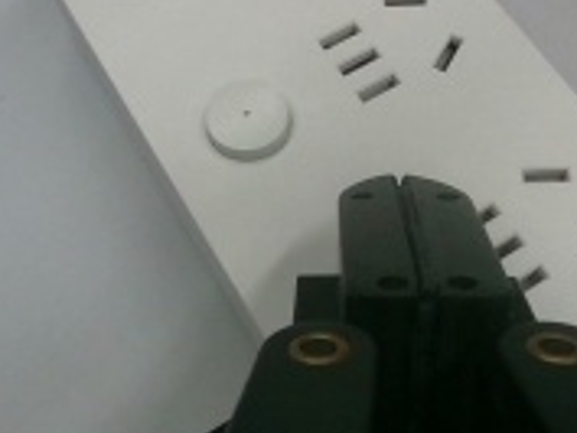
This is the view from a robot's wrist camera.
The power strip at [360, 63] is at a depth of 127 mm.
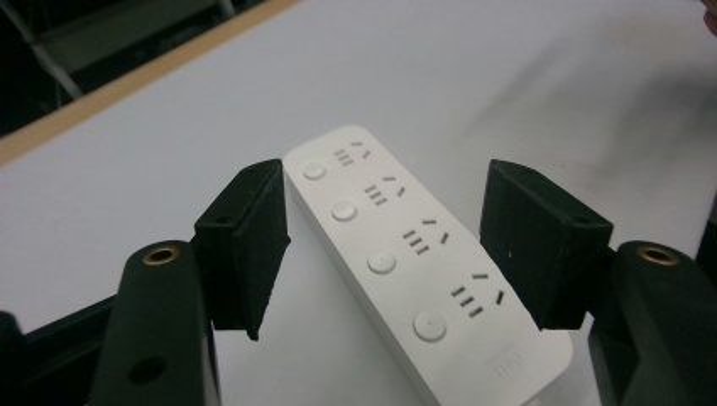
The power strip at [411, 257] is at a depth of 195 mm.
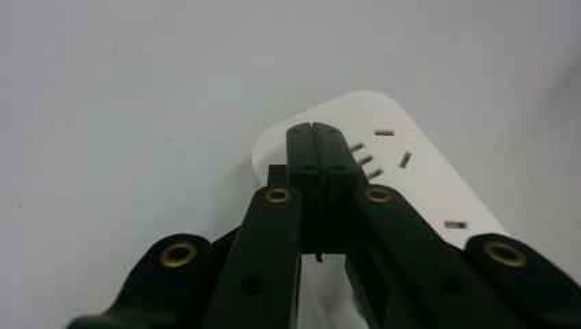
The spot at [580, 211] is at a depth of 134 mm.
